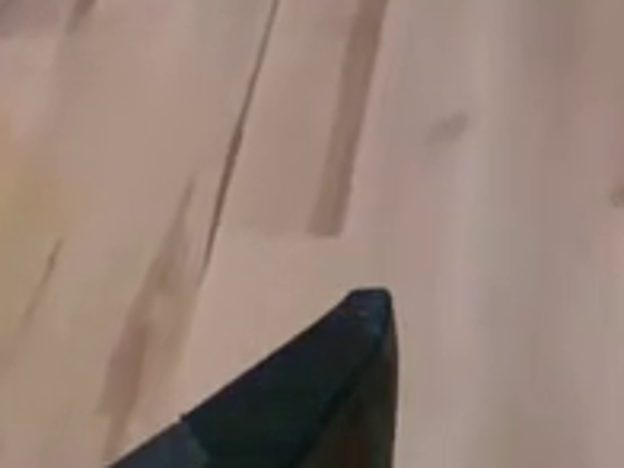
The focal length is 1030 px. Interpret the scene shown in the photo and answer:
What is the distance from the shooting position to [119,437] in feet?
1.070

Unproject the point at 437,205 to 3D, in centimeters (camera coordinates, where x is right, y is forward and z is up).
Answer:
(4.2, 33.6, 0.9)

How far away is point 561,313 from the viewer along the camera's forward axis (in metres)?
0.304

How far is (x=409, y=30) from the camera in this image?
377 mm

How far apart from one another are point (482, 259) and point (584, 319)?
0.125ft

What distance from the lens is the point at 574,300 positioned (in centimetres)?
30.5

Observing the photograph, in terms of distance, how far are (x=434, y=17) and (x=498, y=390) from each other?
0.485 ft

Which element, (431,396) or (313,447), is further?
(431,396)

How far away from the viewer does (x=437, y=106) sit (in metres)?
0.355

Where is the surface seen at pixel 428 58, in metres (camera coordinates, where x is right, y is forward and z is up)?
(0.042, 0.367, 0.063)

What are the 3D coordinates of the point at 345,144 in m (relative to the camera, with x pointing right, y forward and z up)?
(0.012, 0.358, 0.031)

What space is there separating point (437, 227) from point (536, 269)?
0.118ft

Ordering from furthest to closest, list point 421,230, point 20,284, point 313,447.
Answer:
point 20,284
point 421,230
point 313,447

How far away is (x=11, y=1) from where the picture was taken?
0.443 meters

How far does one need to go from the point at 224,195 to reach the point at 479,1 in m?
0.117

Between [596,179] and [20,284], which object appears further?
[20,284]

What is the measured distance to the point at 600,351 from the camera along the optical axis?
0.966 feet

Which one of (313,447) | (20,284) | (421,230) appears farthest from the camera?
(20,284)

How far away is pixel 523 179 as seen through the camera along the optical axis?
33.1cm

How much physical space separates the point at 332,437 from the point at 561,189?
0.260m

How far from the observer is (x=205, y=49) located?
15.73 inches
